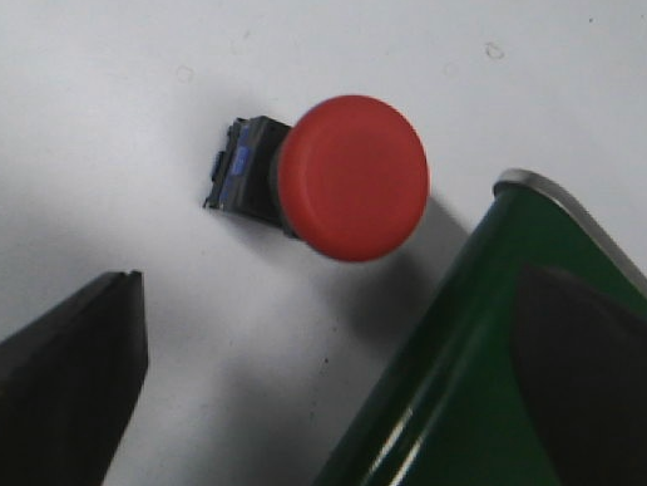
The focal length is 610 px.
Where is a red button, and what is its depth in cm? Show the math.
Location: (351, 163)
Edge pixels: (352, 96), (352, 260)
Apparent size = 260 - 96 = 164 px
True size: about 3.9 cm
Depth = focal length * true size / apparent size = 610 * 3.9 / 164 = 14.5 cm
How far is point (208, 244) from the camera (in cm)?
20.5
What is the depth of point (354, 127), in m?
0.14
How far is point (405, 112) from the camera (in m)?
0.24
